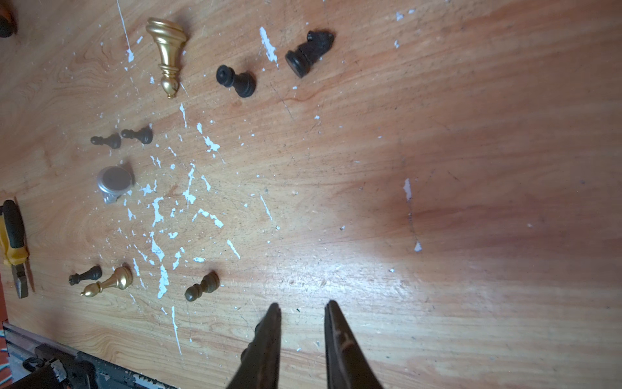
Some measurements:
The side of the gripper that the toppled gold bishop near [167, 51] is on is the left.
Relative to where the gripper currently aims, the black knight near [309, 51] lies 0.1 inches right and 3.9 inches up.
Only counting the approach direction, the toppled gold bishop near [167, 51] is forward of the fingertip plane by 6.1 inches.
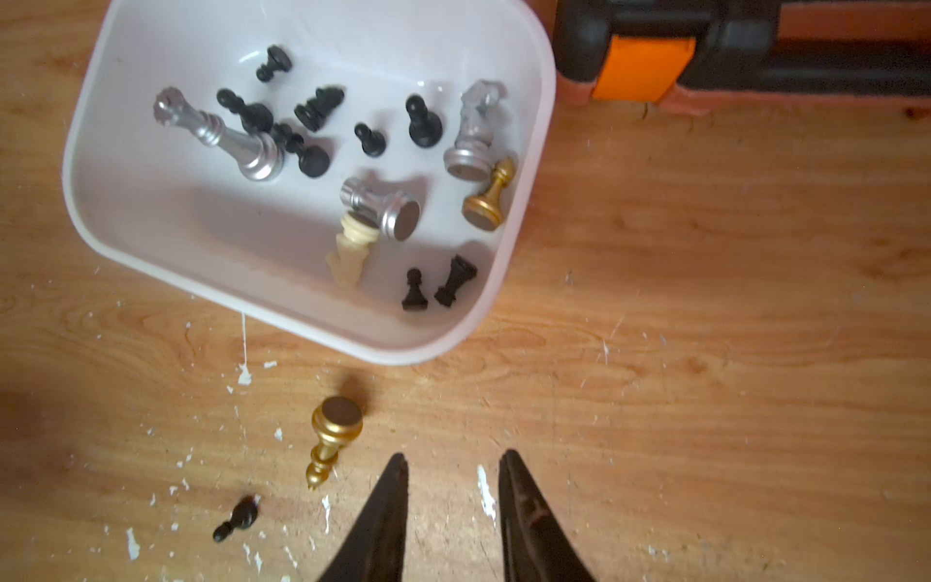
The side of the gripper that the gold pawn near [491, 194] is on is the right.
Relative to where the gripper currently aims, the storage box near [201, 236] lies 7.3 inches left and 0.4 inches up.
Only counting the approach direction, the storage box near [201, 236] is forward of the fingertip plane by 6.3 inches.
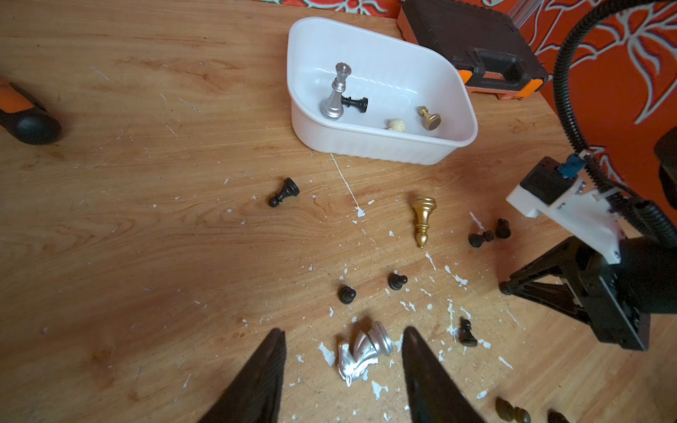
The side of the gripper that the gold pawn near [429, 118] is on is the right.
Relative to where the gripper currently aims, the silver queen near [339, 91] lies 0.1 inches left and 2.9 inches up.
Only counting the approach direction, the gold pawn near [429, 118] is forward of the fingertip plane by 12.3 inches.
